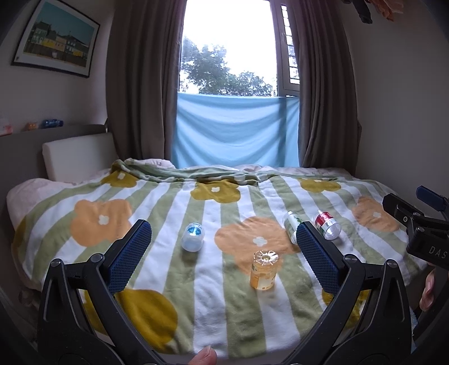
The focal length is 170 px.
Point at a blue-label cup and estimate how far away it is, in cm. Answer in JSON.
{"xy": [192, 236], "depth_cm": 43.9}
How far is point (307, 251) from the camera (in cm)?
9.2
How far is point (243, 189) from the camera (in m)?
0.85
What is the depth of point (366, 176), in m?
1.08
